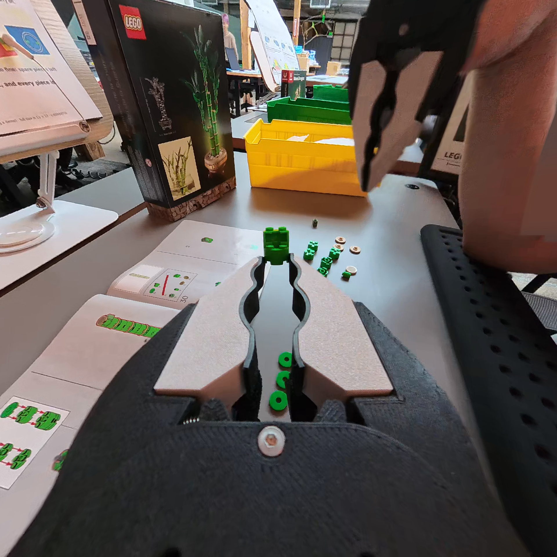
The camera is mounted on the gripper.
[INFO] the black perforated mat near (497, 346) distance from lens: 23 cm
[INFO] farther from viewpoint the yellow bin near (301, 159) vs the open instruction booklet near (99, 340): the yellow bin
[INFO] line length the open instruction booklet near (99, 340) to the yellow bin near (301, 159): 45 cm
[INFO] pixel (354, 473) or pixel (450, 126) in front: pixel (354, 473)
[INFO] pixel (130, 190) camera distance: 49 cm
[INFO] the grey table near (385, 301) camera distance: 30 cm
